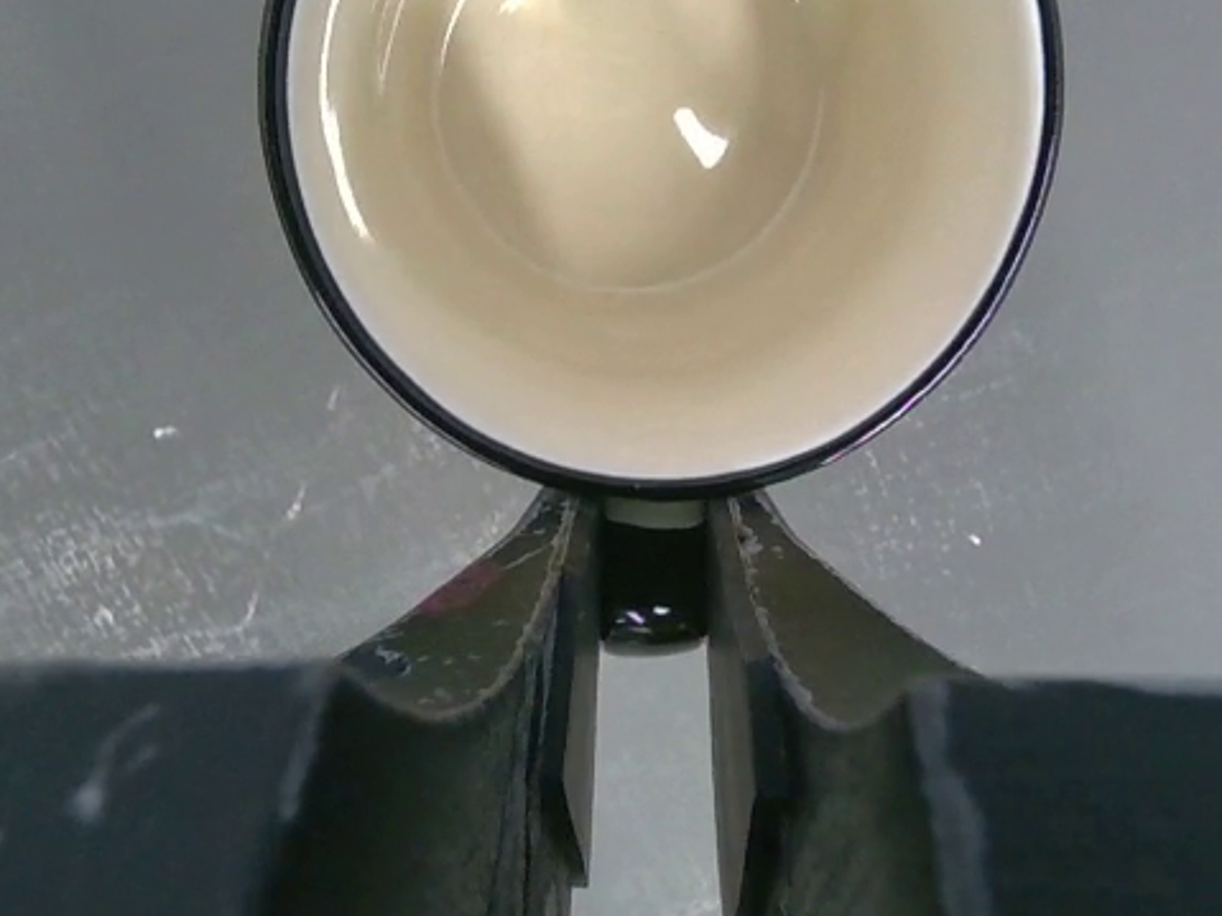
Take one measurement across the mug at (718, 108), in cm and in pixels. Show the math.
Physical size ≈ 9.2 cm
Edges: (264, 108), (1060, 108)
Size in the image = 1060 - 264 = 796 px
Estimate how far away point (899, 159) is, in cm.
13.3
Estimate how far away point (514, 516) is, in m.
0.21
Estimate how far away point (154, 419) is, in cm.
19.7
